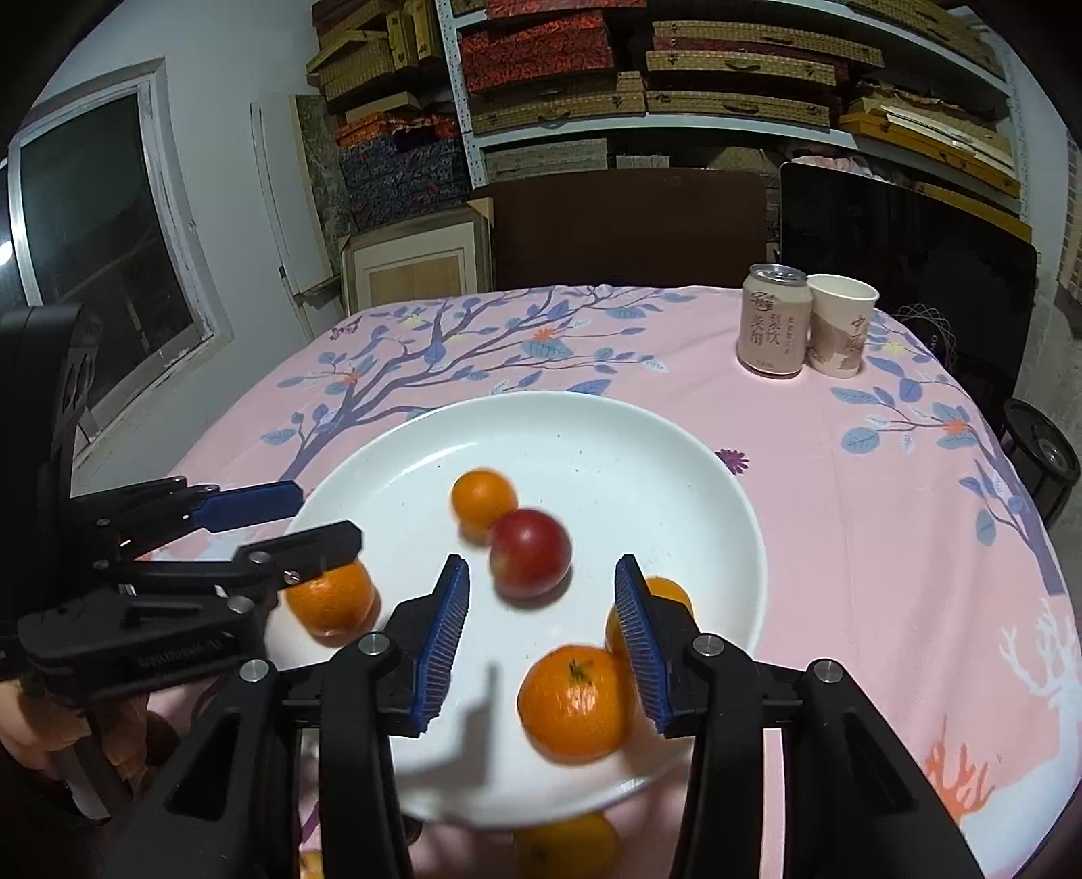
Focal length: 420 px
For my lab report, what is the width of the red plum? Measure in cm. Round it. Format: JSON
Answer: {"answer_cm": 4}
Calculate the distance from the white plate @ [609, 433] to the drink can @ [775, 328]. Measure in cm. Round it. Format: JSON
Answer: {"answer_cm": 18}
Report the depth value at the drink can. Measure in cm. Round it. Format: JSON
Answer: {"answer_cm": 30}
How far away does the white plate sit from the point where this was shot? Measure in cm. Round it. Format: JSON
Answer: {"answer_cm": 27}
Ranking the paper cup and the red plum by distance from the camera, which comes out farther? Format: JSON
Answer: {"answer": "paper cup"}
